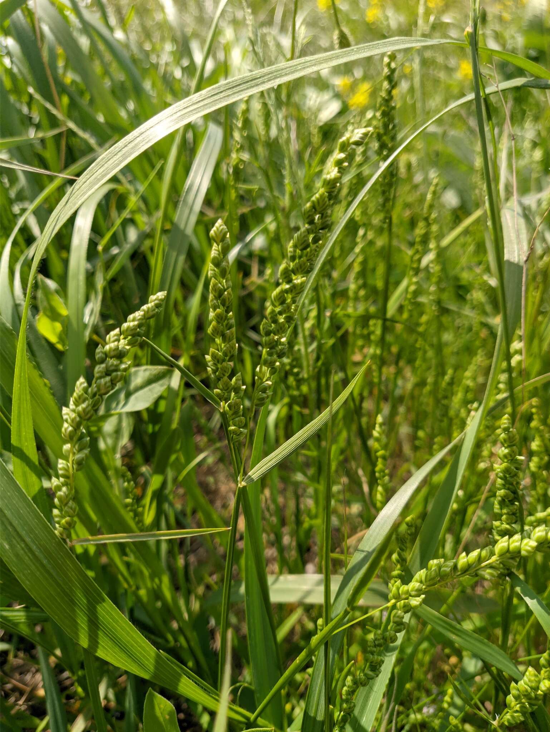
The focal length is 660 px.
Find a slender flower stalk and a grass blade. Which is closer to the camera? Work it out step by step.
Slender flower stalk: pixel (299, 269), depth: about 12.4 cm
Grass blade: pixel (78, 288), depth: about 20.0 cm
Comparison: 12.4 < 20.0
Closer to the camera: slender flower stalk
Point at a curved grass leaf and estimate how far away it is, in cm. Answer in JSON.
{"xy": [187, 220], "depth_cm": 22.5}
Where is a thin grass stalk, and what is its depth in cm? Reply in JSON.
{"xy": [491, 196], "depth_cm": 13.2}
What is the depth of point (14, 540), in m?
0.127
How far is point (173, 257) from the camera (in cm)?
21.7
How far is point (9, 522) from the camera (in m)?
0.127
